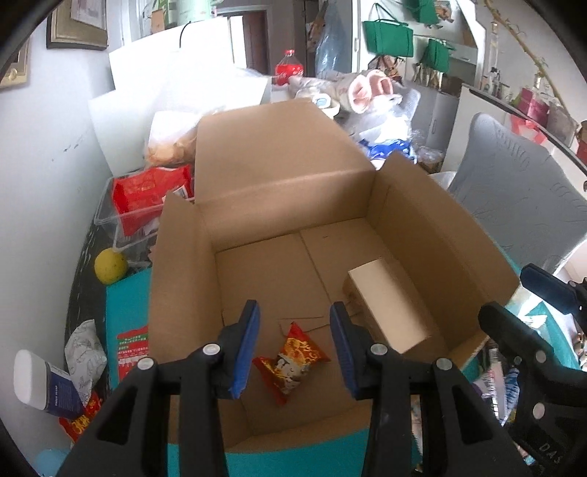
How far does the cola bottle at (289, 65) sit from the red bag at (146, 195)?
59.6 centimetres
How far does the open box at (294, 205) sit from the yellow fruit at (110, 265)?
28.0 centimetres
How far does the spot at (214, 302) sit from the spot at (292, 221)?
14.5 centimetres
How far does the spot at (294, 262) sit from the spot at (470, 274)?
20.2 centimetres
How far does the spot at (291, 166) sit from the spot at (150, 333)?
23.0 centimetres
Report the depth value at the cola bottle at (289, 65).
54.2 centimetres
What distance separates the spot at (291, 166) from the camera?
26.1 centimetres
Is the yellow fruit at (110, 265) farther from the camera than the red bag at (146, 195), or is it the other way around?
The red bag
